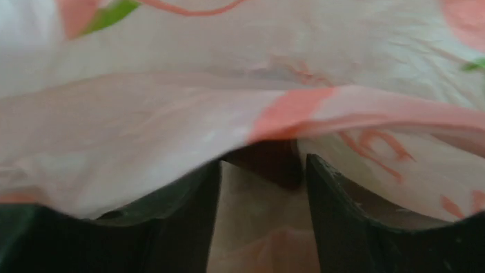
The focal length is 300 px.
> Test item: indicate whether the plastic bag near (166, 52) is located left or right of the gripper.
left
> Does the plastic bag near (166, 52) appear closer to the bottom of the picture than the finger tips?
no
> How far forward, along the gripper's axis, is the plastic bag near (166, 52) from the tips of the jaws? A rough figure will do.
3 in
